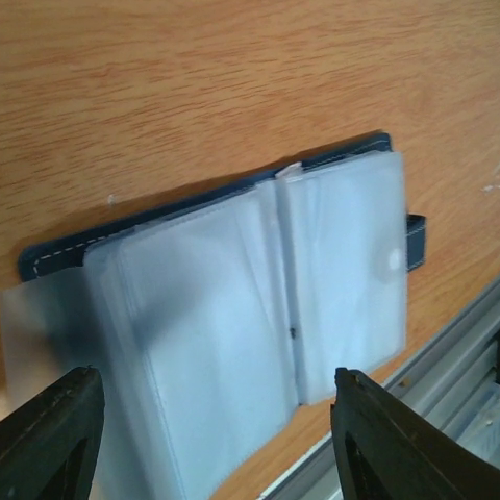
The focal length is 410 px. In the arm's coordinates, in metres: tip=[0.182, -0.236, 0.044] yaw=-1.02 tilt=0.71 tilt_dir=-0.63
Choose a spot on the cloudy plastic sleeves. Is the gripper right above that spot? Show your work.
Cloudy plastic sleeves: at (197, 333)
Spot straight below the gripper: (160, 351)
Gap right in the image ≈ 0.014 m
Gap up in the image ≈ 0.002 m
Image right, in the arm's axes = (cos(yaw), sin(yaw)) = (cos(-1.02), sin(-1.02)) = (0.523, -0.852)
Image up, in the arm's axes = (-sin(yaw), cos(yaw)) = (0.852, 0.523)
Move = gap right × image right + gap up × image up = 0.014 × (0.523, -0.852) + 0.002 × (0.852, 0.523) = (0.009, -0.011) m
Target = tip + move = (0.182, -0.236) + (0.009, -0.011) = (0.191, -0.247) m
Distance to move = √(0.009² + (-0.011)²) = 0.014 m
Lined up (within 0.02 m)? 0.014 < 0.02, so yes
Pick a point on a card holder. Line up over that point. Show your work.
Card holder: at (228, 292)
Spot straight below the gripper: (160, 351)
Gap right in the image ≈ 0.027 m
Gap up in the image ≈ 0.013 m
Image right, in the arm's axes = (cos(yaw), sin(yaw)) = (cos(-1.02), sin(-1.02)) = (0.523, -0.852)
Image up, in the arm's axes = (-sin(yaw), cos(yaw)) = (0.852, 0.523)
Move = gap right × image right + gap up × image up = 0.027 × (0.523, -0.852) + 0.013 × (0.852, 0.523) = (0.025, -0.016) m
Target = tip + move = (0.182, -0.236) + (0.025, -0.016) = (0.207, -0.252) m
Distance to move = √(0.025² + (-0.016)²) = 0.030 m
Lined up before moving (within 0.02 m)? 0.030 ≥ 0.02, so no
